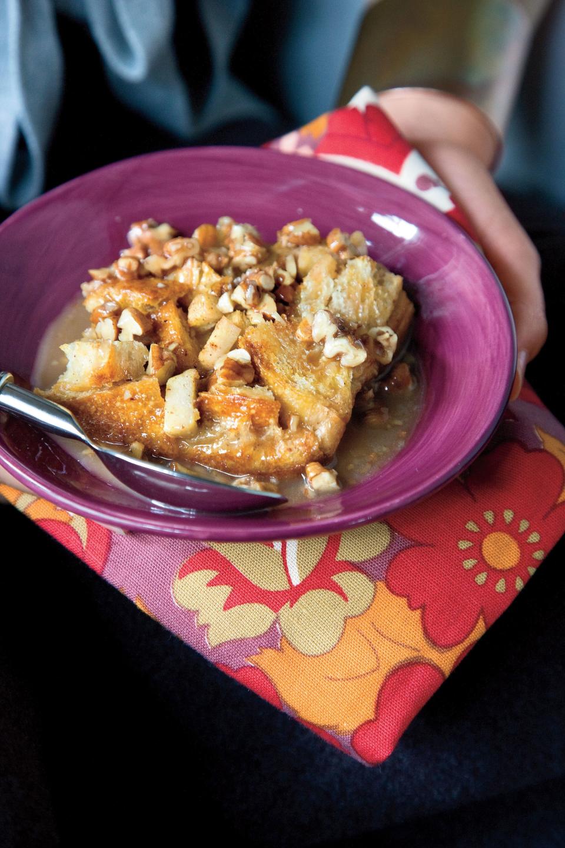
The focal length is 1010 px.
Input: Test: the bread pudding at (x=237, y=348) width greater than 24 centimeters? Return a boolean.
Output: False
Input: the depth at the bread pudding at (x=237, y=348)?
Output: Approximately 36.6 centimeters.
